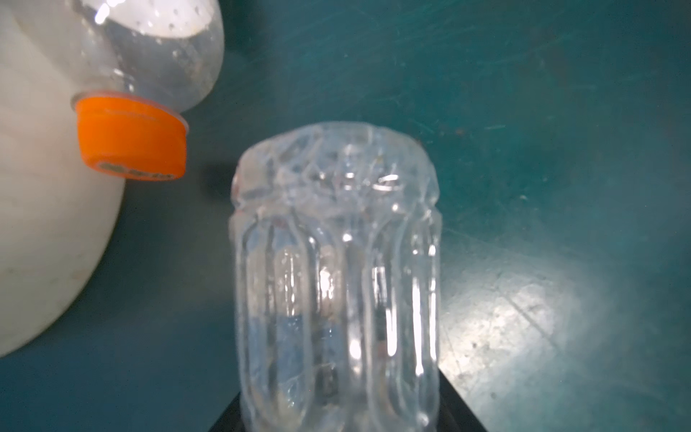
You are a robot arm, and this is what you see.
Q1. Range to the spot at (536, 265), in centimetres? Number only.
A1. 10.2

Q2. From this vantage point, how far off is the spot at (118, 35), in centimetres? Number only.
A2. 6.9

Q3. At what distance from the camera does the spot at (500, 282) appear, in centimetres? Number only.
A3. 10.3

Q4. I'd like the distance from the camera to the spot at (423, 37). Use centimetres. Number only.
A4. 10.9

